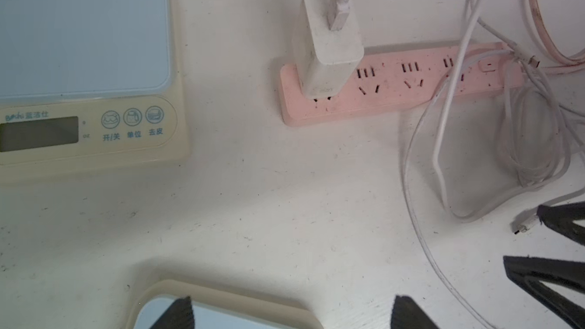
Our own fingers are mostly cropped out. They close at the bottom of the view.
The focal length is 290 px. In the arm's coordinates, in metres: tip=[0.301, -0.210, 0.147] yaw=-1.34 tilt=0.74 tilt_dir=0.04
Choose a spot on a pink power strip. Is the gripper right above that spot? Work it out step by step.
Pink power strip: pixel (394, 82)
Going straight down, the gripper lands at: (264, 265)
Offset right in the image ~ 0.104 m
Offset up in the image ~ 0.137 m
Image right, in the arm's axes = (cos(yaw), sin(yaw)) = (cos(-1.34), sin(-1.34)) = (0.229, -0.973)
Image up, in the arm's axes = (-sin(yaw), cos(yaw)) = (0.973, 0.229)
Move = offset right * image right + offset up * image up = 0.104 * (0.229, -0.973) + 0.137 * (0.973, 0.229) = (0.157, -0.070) m
Target = tip + move = (0.301, -0.210) + (0.157, -0.070) = (0.458, -0.280) m
Length of the move = sqrt(0.157**2 + (-0.070)**2) = 0.172 m
Lined up (within 0.02 m)? 0.172 >= 0.02, so no
